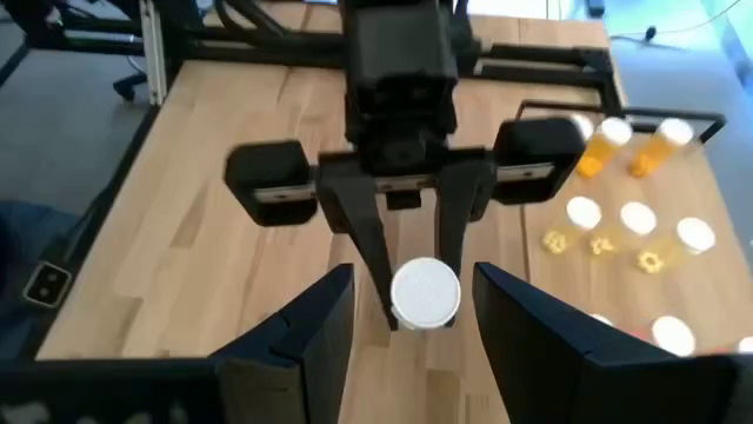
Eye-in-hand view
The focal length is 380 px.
(1) In a swap of the yellow bottle at (x=673, y=136) and the white cap at (x=425, y=292), is the yellow bottle at (x=673, y=136)'s trip across the image toward the left or right?
Solution: Left.
(2) With a depth crop keeping only points closer than some threshold, which of the yellow bottle at (x=673, y=136) or the white cap at (x=425, y=292) could be kept while the other is removed?
Solution: The white cap.
(3) Advising a photographer using on-camera flash on two matching objects: which risks being underexposed, the white cap at (x=425, y=292) or the yellow bottle at (x=673, y=136)?
Solution: The yellow bottle.
(4) After a left-right flip of the picture, where would the yellow bottle at (x=673, y=136) sit relative to the white cap at (x=425, y=292): left or right?
Solution: Left.
